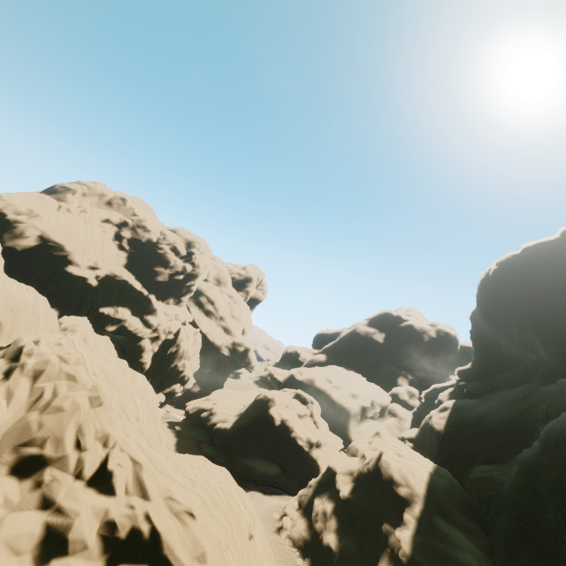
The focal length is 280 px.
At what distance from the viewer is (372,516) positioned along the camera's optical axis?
27000 millimetres

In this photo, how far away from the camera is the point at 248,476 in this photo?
39531mm

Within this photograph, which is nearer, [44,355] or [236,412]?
[44,355]

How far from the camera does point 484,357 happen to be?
5028 centimetres

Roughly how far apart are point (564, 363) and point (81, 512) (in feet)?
165

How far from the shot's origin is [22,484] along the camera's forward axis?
11.2 metres

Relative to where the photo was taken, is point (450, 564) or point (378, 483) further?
point (378, 483)

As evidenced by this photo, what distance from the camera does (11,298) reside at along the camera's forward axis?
26.0m

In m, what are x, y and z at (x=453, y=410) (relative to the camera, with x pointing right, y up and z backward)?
(25.10, -18.84, -41.72)

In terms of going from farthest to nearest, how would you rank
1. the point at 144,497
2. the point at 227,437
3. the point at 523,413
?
the point at 227,437 > the point at 523,413 > the point at 144,497

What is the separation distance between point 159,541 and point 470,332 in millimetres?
59003

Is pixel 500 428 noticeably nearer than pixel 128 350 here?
Yes

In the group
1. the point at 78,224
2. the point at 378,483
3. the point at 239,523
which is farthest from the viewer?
the point at 78,224

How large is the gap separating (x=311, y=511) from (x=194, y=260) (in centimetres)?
5113

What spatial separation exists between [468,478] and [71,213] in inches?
2846

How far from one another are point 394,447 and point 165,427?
37.3 metres

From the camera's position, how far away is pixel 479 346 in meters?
51.2

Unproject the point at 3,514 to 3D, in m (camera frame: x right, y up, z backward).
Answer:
(-10.29, -8.53, -10.44)

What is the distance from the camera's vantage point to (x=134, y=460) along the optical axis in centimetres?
1310

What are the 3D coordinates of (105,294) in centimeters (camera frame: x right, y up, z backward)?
(-3211, -216, -5125)

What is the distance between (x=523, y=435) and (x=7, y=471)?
146 feet

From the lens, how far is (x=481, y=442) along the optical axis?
3456 cm

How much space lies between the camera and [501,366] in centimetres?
4738
